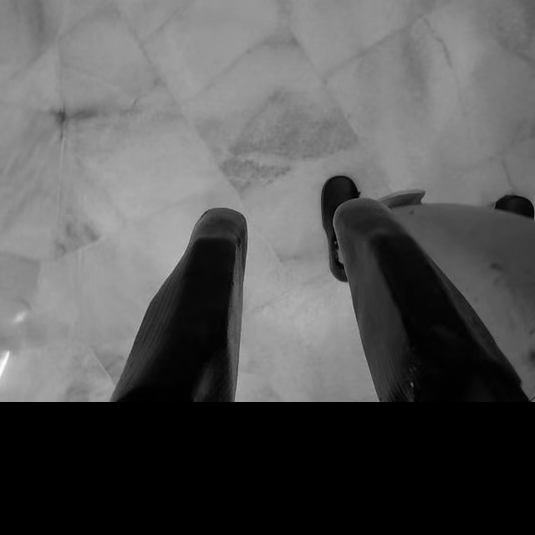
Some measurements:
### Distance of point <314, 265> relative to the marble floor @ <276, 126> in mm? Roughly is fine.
Approx. 272 millimetres

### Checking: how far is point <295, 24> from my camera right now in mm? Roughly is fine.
Approx. 609 millimetres

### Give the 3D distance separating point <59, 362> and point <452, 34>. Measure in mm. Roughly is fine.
Approx. 1028 millimetres

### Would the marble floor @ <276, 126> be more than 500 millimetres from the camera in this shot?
Yes

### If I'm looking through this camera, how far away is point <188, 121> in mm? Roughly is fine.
Approx. 654 millimetres

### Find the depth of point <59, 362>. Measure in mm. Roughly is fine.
Approx. 751 millimetres

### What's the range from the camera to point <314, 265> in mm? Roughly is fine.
Approx. 647 millimetres

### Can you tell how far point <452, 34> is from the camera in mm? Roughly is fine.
Approx. 578 millimetres

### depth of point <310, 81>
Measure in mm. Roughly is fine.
Approx. 616 millimetres

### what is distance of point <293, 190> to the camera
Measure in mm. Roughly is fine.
Approx. 639 millimetres

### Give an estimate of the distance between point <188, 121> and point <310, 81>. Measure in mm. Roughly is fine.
Approx. 241 millimetres

